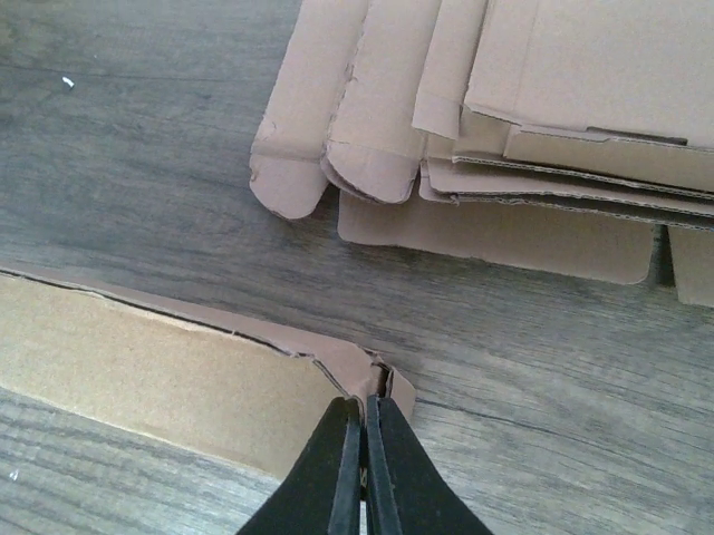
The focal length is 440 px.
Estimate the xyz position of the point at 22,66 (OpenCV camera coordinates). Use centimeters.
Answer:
(-26.9, -16.3, 34.9)

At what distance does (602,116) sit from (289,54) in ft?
0.674

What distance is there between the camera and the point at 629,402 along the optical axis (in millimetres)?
208

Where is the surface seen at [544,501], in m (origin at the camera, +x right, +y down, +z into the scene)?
(0.089, 0.110, 0.202)

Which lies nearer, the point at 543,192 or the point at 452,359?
the point at 543,192

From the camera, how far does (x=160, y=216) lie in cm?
28.5

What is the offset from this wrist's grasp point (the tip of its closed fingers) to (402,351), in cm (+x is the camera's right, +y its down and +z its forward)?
(2.4, 1.1, 13.8)

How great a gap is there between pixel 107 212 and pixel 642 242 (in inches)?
12.69

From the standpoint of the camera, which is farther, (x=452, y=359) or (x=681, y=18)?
(x=681, y=18)

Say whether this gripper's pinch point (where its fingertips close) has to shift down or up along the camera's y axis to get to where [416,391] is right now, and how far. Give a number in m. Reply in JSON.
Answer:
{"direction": "down", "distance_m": 0.030}

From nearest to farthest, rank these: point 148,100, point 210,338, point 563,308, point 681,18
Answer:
1. point 210,338
2. point 563,308
3. point 681,18
4. point 148,100

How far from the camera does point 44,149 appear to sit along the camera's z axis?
1.047 ft

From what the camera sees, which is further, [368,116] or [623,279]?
[368,116]

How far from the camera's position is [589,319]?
0.729 ft

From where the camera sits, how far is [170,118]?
1.010ft

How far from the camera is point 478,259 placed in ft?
0.732

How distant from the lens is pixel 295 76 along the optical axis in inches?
11.66

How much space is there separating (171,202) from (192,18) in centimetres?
15.8

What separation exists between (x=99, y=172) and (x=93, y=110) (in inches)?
2.20

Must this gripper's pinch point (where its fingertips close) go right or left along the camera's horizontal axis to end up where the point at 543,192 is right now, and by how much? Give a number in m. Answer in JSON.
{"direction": "right", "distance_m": 0.082}

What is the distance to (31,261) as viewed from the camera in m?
0.291

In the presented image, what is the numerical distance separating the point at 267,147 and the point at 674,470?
0.277 meters

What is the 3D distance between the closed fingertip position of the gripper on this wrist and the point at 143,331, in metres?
0.076

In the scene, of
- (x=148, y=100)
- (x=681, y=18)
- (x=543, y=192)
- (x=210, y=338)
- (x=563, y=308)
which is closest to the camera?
(x=210, y=338)

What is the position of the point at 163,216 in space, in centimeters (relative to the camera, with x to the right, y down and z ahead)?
(-12.6, -3.3, 28.4)

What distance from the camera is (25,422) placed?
0.844ft
